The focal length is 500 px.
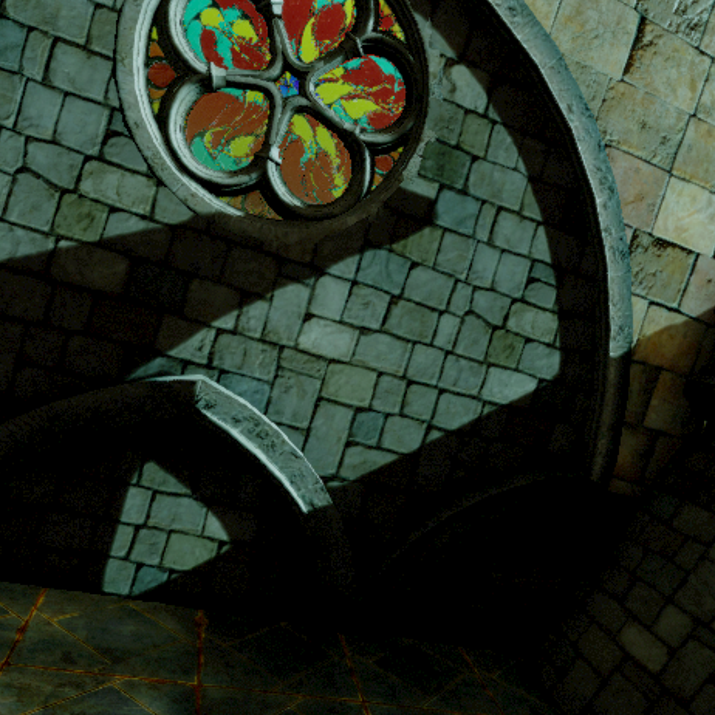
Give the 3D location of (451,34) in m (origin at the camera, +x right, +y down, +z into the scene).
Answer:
(0.91, -3.17, 4.72)

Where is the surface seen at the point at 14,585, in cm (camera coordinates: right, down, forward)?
(-303, 200, 430)

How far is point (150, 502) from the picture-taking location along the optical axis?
4550 millimetres

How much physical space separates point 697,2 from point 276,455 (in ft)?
21.3

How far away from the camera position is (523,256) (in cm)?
532

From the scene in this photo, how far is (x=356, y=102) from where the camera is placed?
1030 cm

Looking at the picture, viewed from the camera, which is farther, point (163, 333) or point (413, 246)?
point (413, 246)

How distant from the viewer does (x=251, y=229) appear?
4508 millimetres

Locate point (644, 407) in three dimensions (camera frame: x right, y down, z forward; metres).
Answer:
(3.27, 0.55, 5.99)

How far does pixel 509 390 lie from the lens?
5.54 meters

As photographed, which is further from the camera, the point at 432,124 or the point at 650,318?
the point at 650,318

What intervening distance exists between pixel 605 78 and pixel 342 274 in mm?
3469

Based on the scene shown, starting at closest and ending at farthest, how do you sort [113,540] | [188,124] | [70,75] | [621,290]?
[70,75] < [113,540] < [621,290] < [188,124]

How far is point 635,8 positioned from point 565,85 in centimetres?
116

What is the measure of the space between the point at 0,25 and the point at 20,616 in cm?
483

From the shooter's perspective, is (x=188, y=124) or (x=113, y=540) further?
(x=188, y=124)

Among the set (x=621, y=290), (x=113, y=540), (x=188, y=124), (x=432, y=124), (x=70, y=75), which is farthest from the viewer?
(x=188, y=124)

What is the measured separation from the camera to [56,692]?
3.50 m

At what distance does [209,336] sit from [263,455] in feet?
4.06

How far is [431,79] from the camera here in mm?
4738

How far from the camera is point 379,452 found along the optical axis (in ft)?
17.2

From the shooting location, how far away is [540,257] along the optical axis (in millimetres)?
5388

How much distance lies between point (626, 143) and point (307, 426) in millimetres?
4519
